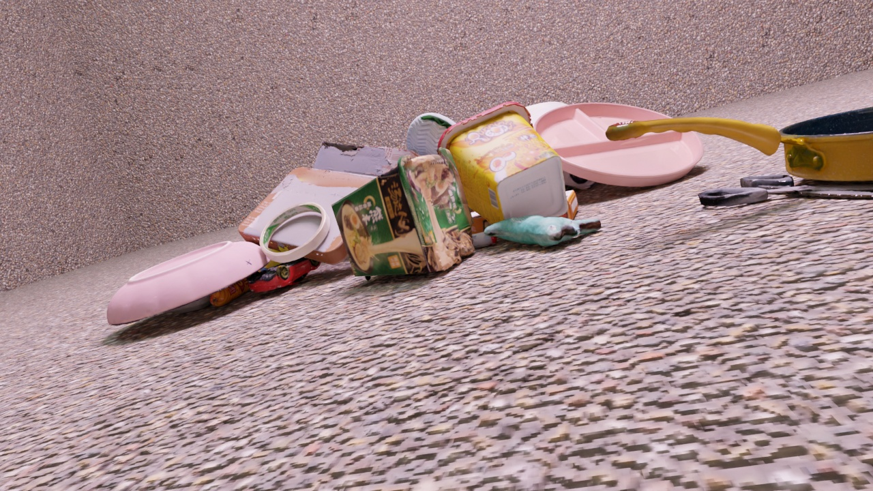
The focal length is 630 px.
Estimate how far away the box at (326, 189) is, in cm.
83.3
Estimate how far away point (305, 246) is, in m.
0.726
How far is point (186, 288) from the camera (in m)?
0.717
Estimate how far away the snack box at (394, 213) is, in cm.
63.7
